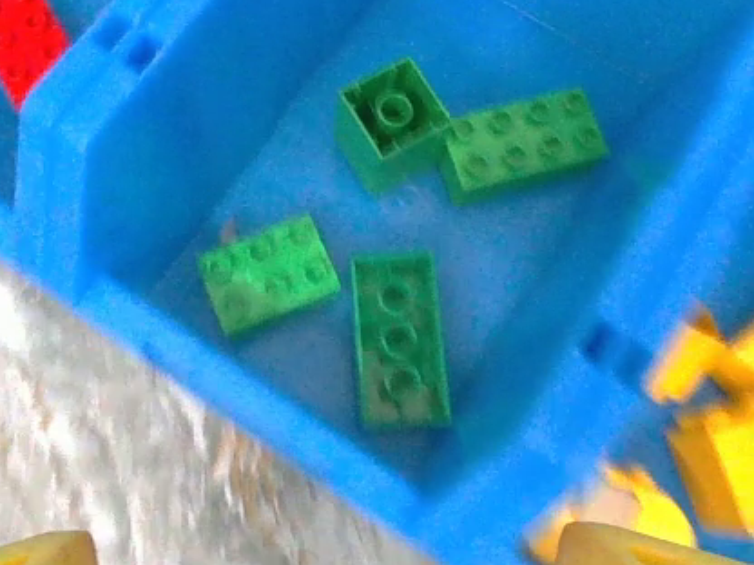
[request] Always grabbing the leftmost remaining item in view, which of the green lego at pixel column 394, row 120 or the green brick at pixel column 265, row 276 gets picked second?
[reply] the green lego
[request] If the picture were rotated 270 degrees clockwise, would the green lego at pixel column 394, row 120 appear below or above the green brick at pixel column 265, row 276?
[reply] above
